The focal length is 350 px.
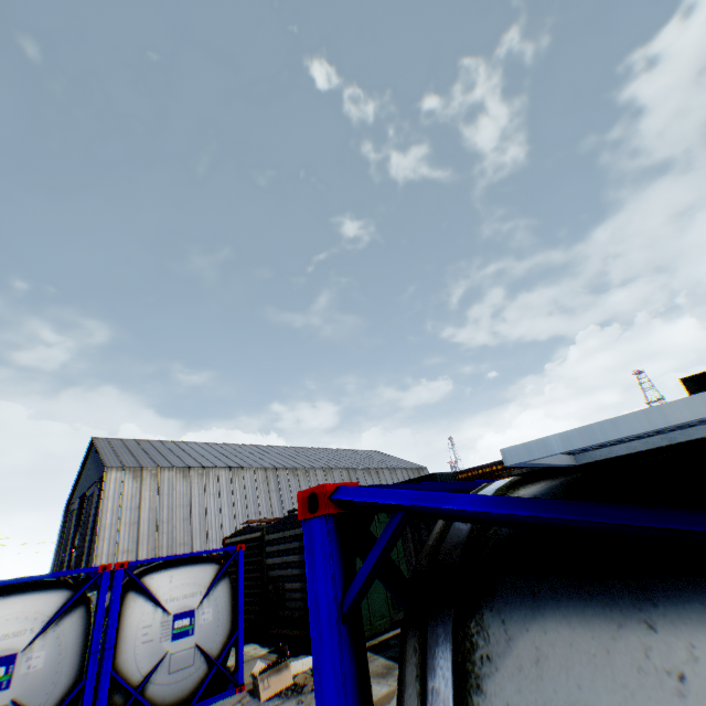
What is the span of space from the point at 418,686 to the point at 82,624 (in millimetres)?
9133

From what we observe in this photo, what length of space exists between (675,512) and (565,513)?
28 centimetres

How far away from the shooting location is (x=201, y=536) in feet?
108

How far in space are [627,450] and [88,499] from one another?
152 ft

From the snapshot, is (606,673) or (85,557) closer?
(606,673)

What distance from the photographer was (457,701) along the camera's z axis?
117 centimetres

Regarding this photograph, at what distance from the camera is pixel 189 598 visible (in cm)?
827

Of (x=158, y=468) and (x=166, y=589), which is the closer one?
(x=166, y=589)

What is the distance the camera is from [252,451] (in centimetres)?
4941

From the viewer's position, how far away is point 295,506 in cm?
4112

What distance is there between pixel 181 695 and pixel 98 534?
27.6 metres

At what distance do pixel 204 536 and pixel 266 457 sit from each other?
48.8ft

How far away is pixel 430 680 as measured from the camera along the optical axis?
1270 mm

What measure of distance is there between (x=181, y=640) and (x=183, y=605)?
65 cm

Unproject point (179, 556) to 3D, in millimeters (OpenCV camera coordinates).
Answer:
(-4180, 4896, 8492)

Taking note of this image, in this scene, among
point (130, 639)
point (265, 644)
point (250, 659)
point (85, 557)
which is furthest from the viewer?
point (85, 557)

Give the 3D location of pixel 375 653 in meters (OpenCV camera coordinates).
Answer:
(0.59, 7.83, 9.20)

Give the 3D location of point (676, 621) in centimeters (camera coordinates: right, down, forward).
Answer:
(84, 70, 92)

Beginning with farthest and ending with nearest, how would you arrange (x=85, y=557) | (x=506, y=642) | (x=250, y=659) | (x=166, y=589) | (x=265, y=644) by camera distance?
(x=85, y=557) → (x=265, y=644) → (x=250, y=659) → (x=166, y=589) → (x=506, y=642)

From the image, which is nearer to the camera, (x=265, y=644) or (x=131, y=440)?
(x=265, y=644)

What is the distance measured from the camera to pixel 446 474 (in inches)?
1048

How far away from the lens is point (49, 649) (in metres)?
6.56

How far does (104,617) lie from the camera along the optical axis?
780 centimetres
